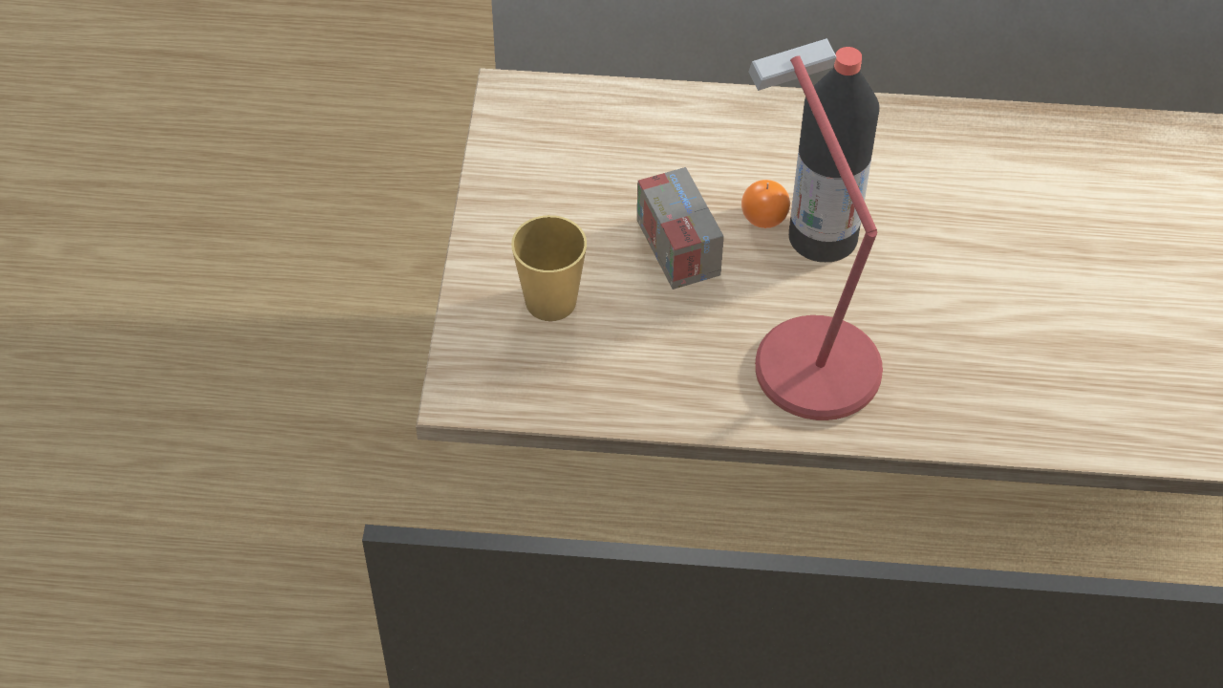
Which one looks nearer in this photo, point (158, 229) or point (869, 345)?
point (869, 345)

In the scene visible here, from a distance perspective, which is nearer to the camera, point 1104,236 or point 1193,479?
point 1193,479

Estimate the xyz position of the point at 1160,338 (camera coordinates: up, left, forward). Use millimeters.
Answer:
(6, -665, 2309)

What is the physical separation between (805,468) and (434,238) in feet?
2.686

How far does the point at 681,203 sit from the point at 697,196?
0.072 ft

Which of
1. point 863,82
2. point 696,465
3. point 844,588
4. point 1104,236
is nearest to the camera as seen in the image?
point 844,588

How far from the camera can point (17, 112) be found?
12.013 feet

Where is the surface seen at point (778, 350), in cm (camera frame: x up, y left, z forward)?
(-0.7, -19.9, 227.2)

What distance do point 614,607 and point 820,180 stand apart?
1.915 ft

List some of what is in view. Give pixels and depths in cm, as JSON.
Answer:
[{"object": "bottle", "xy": [818, 178], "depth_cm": 226.6}]

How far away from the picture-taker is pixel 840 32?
275.2cm

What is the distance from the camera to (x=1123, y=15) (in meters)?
2.683

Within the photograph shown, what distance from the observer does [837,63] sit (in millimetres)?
2159

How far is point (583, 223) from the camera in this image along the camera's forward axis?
2.418 m

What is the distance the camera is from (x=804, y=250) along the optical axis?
7.799 feet

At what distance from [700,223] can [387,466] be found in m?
1.036

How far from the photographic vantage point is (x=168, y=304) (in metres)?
3.374

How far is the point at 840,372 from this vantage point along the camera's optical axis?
88.70 inches
